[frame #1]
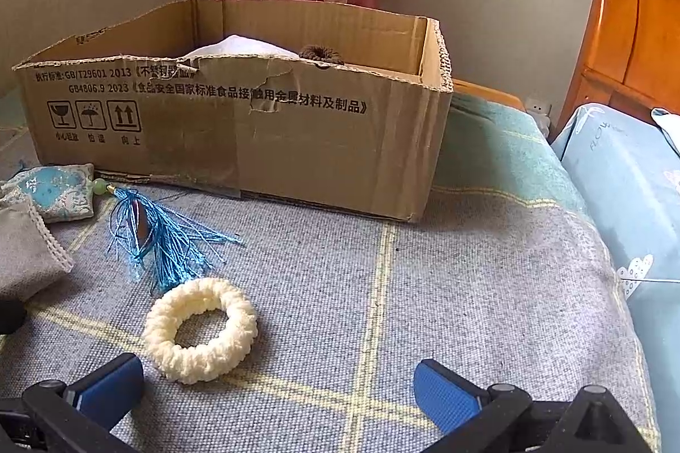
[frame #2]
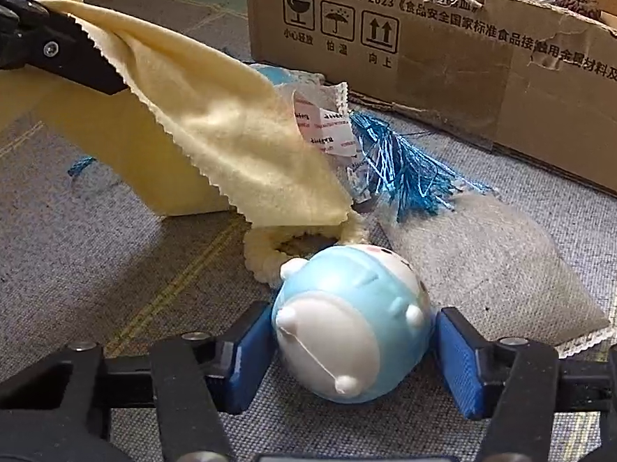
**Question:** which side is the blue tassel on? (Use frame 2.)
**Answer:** Right

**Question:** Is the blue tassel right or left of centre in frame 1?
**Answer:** Left

